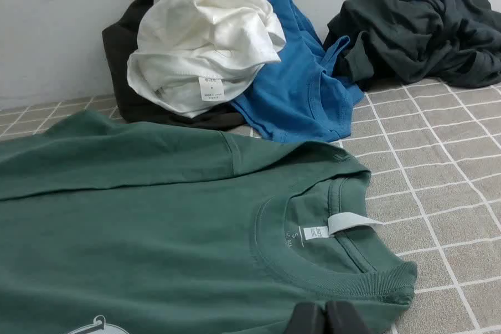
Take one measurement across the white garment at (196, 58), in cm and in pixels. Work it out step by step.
True size ≈ 18.8 cm
Edge pixels: (129, 58), (279, 58)
Size in pixels = 279 − 129 = 150 px
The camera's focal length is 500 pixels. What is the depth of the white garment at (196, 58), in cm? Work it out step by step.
Distance = focal length × true size ÷ size in pixels = 500 × 18.8 ÷ 150 = 62.7 cm
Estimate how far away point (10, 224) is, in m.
0.453
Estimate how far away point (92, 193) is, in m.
0.487
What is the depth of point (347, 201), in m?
0.443
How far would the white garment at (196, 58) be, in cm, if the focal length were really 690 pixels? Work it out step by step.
Distance = focal length × true size ÷ size in pixels = 690 × 18.8 ÷ 150 = 86.5 cm
